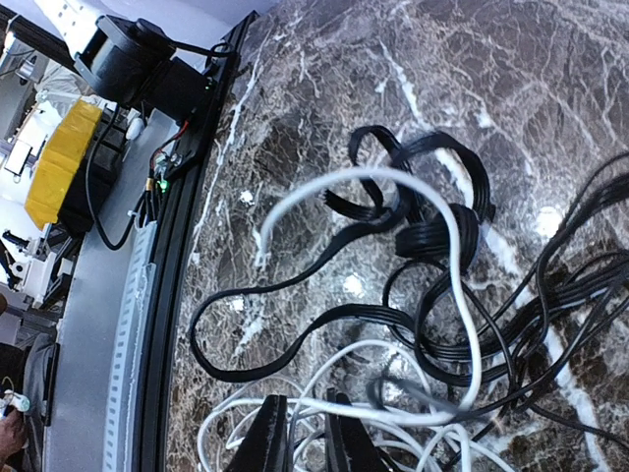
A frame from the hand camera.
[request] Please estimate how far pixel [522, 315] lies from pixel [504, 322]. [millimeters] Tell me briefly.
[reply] Taking depth into account, pixel [522, 315] and pixel [504, 322] are 7 mm apart.
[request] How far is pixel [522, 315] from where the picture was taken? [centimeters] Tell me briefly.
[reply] The distance between the lens and pixel [522, 315] is 8.9 cm.
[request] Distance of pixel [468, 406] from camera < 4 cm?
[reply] No
